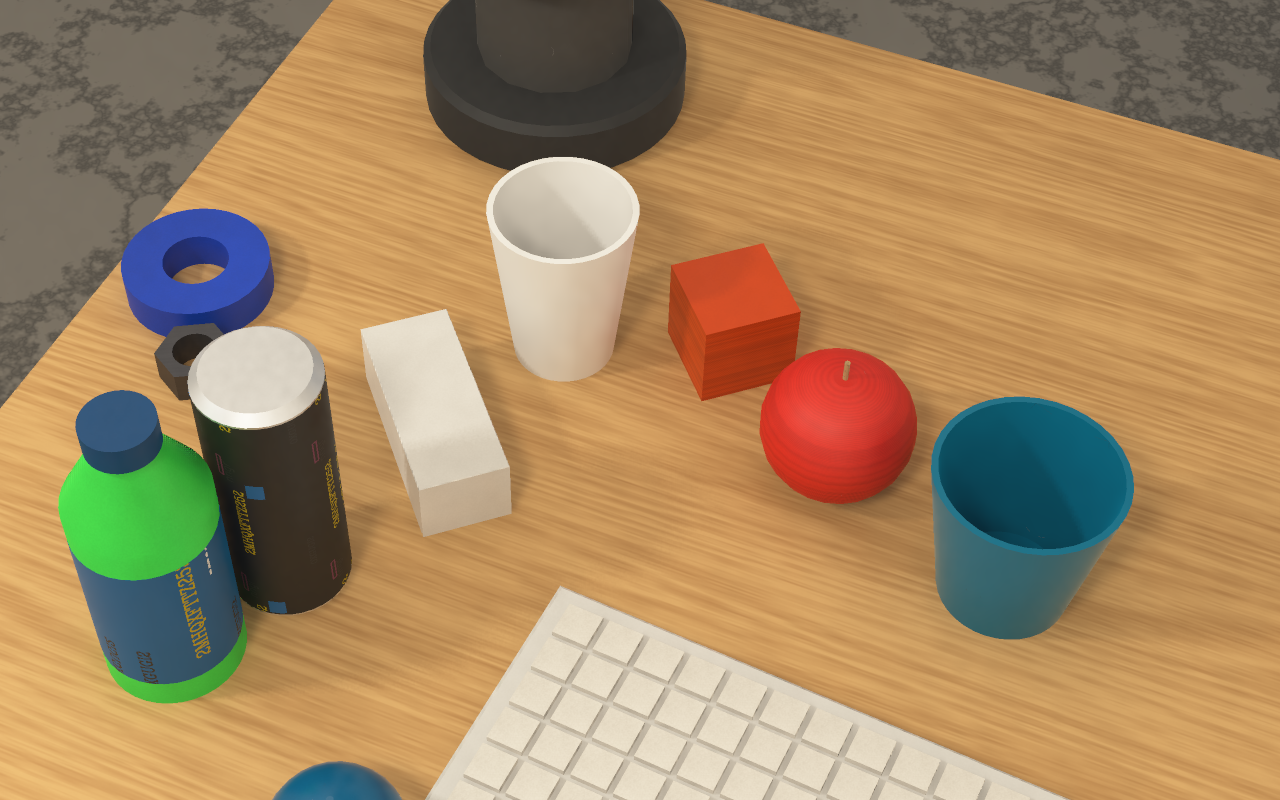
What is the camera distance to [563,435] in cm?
94.5

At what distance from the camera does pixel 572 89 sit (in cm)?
104.7

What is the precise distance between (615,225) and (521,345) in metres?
0.072

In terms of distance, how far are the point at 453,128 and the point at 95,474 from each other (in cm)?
36.0

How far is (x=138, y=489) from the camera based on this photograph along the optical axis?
760 millimetres

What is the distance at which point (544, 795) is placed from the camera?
804mm

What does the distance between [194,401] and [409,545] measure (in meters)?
0.152

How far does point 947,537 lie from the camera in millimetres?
840

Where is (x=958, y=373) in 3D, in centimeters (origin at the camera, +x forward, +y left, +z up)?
(97.6, -15.3, 1.3)

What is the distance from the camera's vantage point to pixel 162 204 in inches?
75.26

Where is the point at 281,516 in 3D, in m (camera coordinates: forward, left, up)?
(0.819, 0.144, -0.047)

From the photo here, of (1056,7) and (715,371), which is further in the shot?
(1056,7)

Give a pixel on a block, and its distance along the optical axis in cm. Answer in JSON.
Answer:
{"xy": [436, 423], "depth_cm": 90.3}

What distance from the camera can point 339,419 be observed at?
0.948 m

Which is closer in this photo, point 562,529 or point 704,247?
point 562,529

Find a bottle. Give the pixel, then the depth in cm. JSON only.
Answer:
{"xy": [151, 553], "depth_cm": 77.0}

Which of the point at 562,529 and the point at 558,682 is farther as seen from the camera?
the point at 562,529

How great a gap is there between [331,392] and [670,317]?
0.542 feet

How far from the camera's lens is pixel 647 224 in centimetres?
103.7
